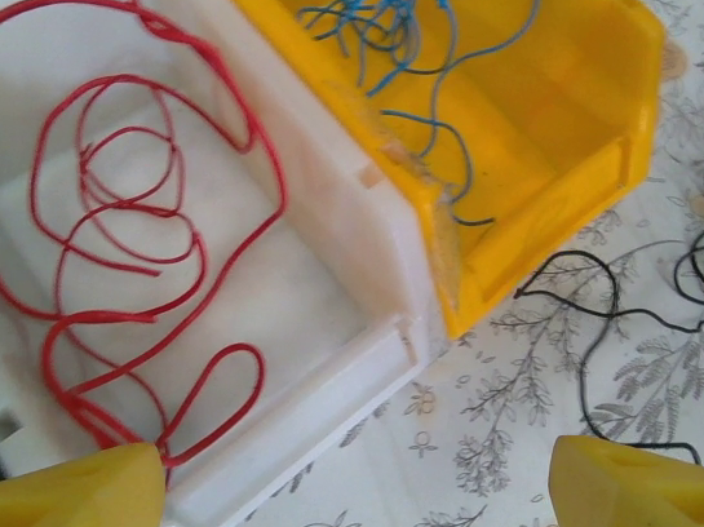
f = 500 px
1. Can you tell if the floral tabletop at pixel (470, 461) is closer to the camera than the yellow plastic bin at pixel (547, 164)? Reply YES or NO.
YES
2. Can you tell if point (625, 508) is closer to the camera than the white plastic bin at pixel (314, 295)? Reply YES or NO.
YES
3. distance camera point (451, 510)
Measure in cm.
Approximately 19.6 centimetres
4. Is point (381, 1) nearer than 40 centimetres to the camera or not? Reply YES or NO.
YES
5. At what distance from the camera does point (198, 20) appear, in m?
Approximately 0.166 metres
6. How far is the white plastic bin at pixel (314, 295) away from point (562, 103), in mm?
Approximately 136 millimetres
